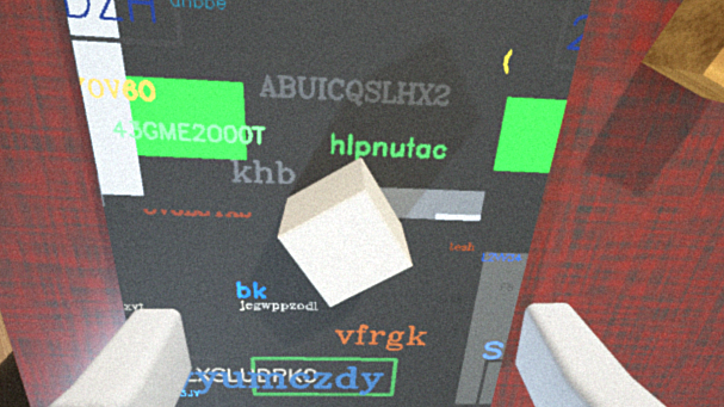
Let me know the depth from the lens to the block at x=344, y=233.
approx. 5.7 inches
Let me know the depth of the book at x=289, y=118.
approx. 6.3 inches
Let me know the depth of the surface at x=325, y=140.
approx. 6.5 inches
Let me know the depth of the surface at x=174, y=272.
approx. 7.3 inches
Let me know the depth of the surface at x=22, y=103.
approx. 7.1 inches
